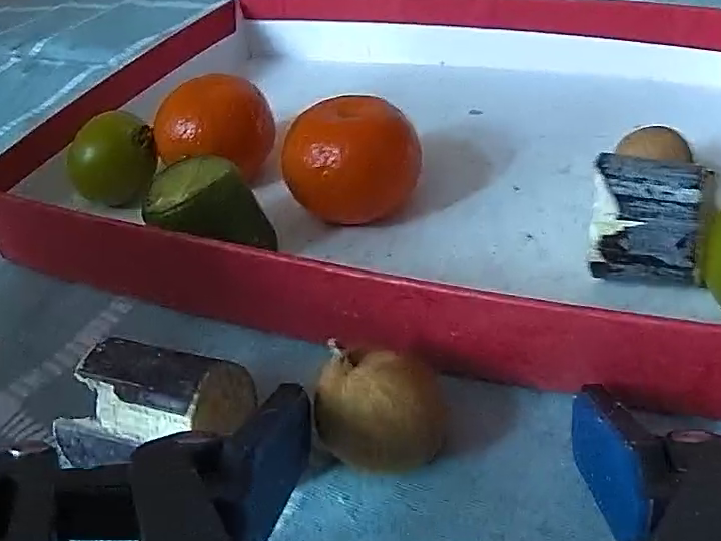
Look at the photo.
[request] Reading the photo row by row from the bottom, which of the round orange at (350, 157) or the small brown fruit at (379, 402) would you reach first?
[reply] the small brown fruit
[request] In a re-render with exponential distance fog, which would show weaker contrast, the small brown fruit at (379, 402) or the round orange at (350, 157)?
[reply] the round orange
[request] Which wording, farther from or closer to, turns 'the round orange at (350, 157) is ___ the lens than the small brown fruit at (379, 402)' into an incorrect statement?
[reply] closer to
